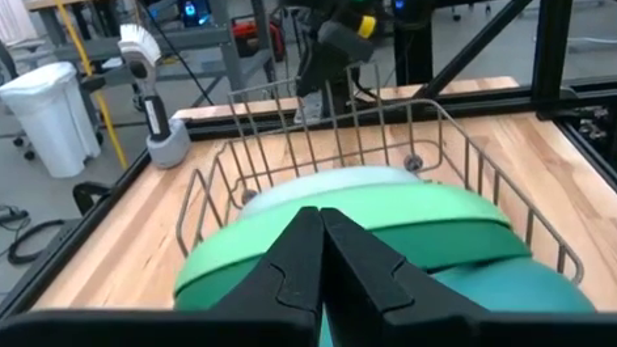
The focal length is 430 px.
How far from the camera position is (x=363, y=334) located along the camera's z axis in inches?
2.78

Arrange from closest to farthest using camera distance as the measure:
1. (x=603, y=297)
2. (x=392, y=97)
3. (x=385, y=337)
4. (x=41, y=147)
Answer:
1. (x=385, y=337)
2. (x=603, y=297)
3. (x=392, y=97)
4. (x=41, y=147)

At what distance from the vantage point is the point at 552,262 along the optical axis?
473 millimetres

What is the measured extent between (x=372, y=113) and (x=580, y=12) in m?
4.049

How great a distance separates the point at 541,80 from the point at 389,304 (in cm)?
79.6

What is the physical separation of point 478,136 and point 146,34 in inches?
22.97

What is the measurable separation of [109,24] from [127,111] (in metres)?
0.730

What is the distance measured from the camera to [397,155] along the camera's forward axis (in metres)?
0.715

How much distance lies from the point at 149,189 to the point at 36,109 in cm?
219.7

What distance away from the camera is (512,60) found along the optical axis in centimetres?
311.0

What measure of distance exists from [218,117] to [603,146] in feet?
2.442

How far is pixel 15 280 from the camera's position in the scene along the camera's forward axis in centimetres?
186.8

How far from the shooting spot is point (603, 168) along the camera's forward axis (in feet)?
1.983

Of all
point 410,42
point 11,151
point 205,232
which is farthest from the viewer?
point 11,151

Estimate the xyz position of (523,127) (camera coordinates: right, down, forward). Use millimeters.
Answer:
(360, -78, 730)

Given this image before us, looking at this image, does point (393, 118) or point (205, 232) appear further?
point (393, 118)

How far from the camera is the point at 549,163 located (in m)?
0.634

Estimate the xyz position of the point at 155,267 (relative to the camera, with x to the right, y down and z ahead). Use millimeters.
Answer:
(-205, 125, 558)

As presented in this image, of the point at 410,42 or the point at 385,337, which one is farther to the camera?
the point at 410,42

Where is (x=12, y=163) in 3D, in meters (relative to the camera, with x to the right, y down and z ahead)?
(-2.223, -0.077, 3.035)

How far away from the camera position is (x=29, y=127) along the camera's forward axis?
2.522 metres

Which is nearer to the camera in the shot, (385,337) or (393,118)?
(385,337)

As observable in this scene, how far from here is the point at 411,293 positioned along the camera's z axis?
65 mm
